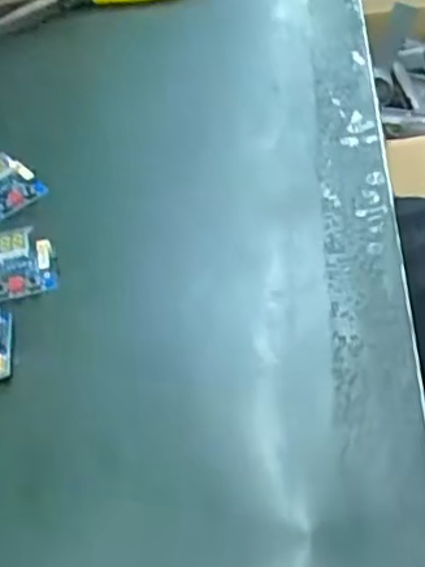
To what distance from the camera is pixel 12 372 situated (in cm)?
26.4

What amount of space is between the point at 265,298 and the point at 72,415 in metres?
0.078

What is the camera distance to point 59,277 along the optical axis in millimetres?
296

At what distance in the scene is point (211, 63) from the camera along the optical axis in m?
0.403

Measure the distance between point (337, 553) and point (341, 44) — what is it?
0.285 m

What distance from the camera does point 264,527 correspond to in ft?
0.695

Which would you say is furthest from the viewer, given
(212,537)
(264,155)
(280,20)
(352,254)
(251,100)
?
(280,20)

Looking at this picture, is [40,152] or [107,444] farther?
[40,152]

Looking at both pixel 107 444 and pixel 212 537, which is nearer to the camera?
pixel 212 537

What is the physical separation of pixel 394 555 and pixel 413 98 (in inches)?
37.34

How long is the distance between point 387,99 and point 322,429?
0.971 meters

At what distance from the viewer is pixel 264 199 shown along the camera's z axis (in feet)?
1.032

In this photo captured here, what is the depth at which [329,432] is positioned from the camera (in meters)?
0.230

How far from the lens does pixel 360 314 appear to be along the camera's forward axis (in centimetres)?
26.0

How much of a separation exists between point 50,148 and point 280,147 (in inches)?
4.94

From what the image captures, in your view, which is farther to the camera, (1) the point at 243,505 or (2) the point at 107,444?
(2) the point at 107,444

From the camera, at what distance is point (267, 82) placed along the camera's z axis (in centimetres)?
37.8

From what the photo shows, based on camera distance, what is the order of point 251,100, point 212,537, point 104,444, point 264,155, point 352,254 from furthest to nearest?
point 251,100, point 264,155, point 352,254, point 104,444, point 212,537

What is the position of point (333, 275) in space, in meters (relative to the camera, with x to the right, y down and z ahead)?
(0.044, -0.003, 0.276)

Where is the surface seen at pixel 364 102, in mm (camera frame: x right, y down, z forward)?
(73, -88, 358)

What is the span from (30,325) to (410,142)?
0.708 meters

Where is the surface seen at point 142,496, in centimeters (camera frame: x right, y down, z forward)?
(-2.0, 6.1, 22.7)

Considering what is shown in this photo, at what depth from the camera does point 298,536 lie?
0.681ft
